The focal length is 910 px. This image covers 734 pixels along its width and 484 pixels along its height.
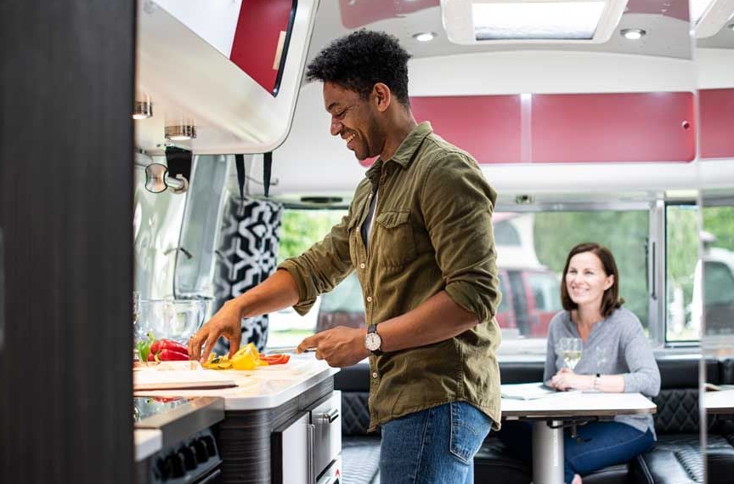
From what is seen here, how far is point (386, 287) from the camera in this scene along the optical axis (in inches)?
91.3

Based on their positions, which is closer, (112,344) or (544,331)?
(112,344)

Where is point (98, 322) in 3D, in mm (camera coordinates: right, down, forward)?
(-322, 97, 1088)

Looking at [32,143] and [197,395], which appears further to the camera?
[197,395]

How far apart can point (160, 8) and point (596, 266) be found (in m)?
3.06

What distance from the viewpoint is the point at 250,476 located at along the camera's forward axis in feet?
7.05

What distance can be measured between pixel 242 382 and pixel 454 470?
0.67m

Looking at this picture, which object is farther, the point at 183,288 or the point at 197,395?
the point at 183,288

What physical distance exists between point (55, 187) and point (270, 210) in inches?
186

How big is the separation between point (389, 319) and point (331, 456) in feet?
3.17

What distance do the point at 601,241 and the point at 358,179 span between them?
5.83ft

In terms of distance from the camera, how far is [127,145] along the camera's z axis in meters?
1.17

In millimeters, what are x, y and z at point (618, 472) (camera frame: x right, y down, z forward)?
(1212, 1111, 4378)

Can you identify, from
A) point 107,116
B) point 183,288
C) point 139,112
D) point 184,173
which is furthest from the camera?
point 183,288

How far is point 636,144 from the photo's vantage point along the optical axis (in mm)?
5495

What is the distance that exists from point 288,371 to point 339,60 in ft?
3.33

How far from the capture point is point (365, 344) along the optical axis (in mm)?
2232

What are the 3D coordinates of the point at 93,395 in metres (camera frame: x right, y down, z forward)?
(-0.33, 0.18, 1.08)

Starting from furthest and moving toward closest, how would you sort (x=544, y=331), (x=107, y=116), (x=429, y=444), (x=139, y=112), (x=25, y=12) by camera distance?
1. (x=544, y=331)
2. (x=139, y=112)
3. (x=429, y=444)
4. (x=107, y=116)
5. (x=25, y=12)

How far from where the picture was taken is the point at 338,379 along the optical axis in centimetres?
521

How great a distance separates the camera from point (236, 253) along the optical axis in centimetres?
553

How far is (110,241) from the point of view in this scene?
3.67 feet

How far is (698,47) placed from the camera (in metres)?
1.59
